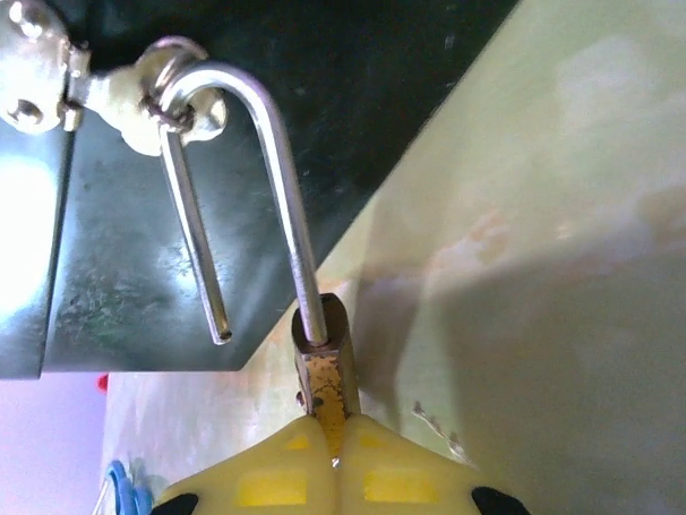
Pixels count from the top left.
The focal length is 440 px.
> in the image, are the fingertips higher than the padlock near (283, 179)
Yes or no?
no
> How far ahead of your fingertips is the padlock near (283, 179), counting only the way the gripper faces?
0.8 centimeters
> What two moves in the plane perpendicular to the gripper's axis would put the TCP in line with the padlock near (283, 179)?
left by 0.9 centimeters, up by 5.4 centimeters
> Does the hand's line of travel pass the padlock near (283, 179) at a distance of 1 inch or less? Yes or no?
no
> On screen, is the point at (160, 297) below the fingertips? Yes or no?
no
